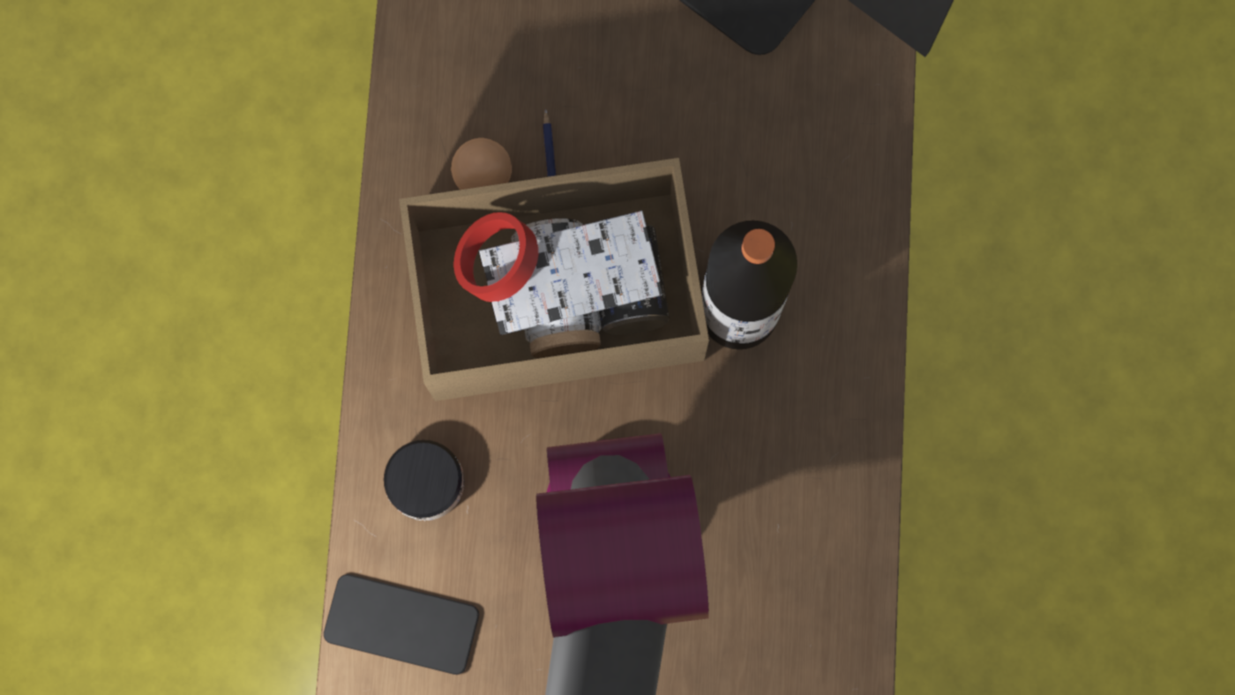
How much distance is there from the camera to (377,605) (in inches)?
79.99

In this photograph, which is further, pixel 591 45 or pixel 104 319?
pixel 104 319

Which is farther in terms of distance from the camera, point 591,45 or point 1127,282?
point 1127,282

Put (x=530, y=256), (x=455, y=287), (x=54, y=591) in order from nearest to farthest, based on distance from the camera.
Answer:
(x=530, y=256), (x=455, y=287), (x=54, y=591)

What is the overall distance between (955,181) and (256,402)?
3.850 feet

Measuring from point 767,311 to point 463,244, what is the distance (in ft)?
1.116

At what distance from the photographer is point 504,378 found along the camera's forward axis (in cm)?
200.9

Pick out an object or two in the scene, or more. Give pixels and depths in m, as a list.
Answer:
- pen [549, 146]: 2.124 m
- phone [401, 624]: 2.028 m

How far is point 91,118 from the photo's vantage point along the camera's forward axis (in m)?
3.070

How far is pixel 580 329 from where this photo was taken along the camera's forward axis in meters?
2.017

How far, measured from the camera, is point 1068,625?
2.915 metres

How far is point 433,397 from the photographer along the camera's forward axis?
80.92 inches

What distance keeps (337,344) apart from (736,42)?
1083 mm

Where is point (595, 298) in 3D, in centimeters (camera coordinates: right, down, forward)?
(-2.3, -5.2, 199.7)

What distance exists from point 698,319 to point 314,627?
3.895 ft

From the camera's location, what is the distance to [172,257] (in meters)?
3.027

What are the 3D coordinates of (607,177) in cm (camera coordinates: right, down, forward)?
(-1.1, -18.1, 201.3)

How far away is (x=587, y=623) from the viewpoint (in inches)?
54.47
